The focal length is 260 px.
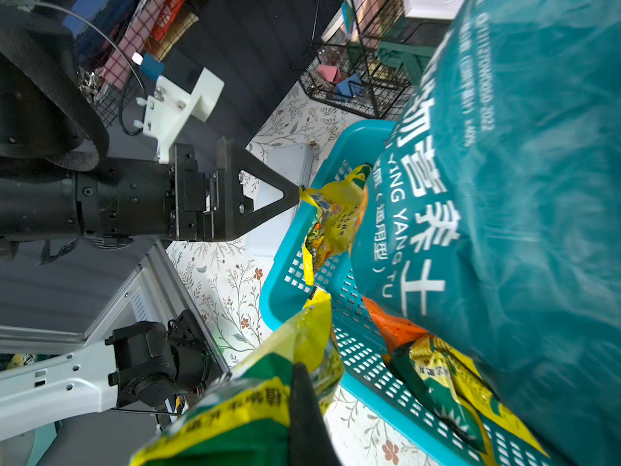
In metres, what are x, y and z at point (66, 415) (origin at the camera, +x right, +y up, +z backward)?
(-0.259, -0.181, -0.259)

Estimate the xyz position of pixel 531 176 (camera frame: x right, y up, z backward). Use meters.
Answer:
(0.090, 0.022, -0.114)

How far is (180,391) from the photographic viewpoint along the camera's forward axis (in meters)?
0.367

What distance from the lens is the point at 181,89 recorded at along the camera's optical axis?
8.11 inches

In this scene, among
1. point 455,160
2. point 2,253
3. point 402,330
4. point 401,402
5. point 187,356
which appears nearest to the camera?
point 455,160

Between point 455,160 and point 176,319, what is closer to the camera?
point 455,160

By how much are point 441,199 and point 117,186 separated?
0.656ft

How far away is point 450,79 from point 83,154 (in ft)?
0.716

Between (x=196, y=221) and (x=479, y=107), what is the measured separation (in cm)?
17.2

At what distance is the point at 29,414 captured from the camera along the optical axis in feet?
0.783

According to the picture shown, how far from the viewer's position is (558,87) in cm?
11.0

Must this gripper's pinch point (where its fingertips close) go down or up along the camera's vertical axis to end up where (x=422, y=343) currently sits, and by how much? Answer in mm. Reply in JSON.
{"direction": "down", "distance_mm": 48}

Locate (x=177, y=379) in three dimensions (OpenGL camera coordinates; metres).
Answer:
(-0.189, -0.193, -0.357)

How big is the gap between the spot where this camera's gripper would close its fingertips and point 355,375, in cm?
17.3

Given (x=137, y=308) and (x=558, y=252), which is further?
(x=137, y=308)

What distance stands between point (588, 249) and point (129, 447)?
6.43 inches

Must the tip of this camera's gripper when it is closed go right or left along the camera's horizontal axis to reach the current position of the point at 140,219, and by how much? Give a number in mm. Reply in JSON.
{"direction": "left", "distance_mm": 114}

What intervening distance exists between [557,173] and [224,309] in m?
0.441

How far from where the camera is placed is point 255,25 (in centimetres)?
48.7

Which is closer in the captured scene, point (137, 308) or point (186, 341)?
point (186, 341)

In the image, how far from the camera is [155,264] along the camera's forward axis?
56.1cm

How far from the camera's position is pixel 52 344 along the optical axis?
1.702 feet

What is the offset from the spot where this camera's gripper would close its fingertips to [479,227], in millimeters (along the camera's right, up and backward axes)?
(84, 52, -31)

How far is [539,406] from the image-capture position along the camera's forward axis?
0.105 meters

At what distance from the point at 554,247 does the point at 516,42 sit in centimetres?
8.4

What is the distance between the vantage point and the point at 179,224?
169mm

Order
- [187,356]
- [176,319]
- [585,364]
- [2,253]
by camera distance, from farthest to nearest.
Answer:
[176,319]
[187,356]
[2,253]
[585,364]
